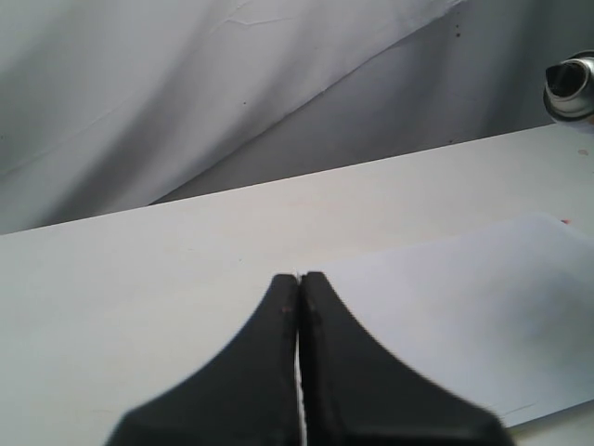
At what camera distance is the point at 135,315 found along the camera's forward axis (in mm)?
457

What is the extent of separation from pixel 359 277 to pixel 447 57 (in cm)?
73.7

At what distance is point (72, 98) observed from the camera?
0.807 m

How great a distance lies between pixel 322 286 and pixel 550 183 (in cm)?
62.3

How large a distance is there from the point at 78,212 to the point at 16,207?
0.337ft

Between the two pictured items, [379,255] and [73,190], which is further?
[73,190]

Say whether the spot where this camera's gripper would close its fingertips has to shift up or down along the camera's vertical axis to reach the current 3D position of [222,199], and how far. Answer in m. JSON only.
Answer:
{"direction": "up", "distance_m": 0.036}

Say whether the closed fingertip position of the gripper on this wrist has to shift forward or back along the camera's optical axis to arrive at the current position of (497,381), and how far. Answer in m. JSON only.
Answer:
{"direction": "forward", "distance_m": 0.223}

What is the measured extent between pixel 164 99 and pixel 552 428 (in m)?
0.767

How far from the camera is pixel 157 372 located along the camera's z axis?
38.8cm

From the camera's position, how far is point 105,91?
0.818 metres

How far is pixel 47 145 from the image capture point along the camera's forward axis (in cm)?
82.3

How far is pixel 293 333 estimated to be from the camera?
0.289 ft

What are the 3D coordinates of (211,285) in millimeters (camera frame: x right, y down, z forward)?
(-90, 89, 488)

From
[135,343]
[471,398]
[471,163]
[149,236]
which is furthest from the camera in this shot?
[471,163]

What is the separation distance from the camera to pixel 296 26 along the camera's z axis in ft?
2.888

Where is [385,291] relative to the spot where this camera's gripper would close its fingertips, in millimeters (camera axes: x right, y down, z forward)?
(86, 55, 328)

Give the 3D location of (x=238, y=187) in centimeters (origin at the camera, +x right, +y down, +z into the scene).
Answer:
(-12.4, -3.2, 98.2)

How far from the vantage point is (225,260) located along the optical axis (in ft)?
1.737

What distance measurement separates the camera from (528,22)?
1055mm

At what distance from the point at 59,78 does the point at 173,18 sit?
0.720 feet

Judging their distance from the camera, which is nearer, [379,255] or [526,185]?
[379,255]

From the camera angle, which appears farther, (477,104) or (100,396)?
(477,104)

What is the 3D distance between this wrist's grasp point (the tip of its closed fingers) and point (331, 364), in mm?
47

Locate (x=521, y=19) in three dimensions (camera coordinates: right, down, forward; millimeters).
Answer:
(510, -414, 1045)

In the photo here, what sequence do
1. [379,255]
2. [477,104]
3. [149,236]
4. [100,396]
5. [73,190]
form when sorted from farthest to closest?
[477,104], [73,190], [149,236], [379,255], [100,396]

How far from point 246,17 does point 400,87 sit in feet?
1.241
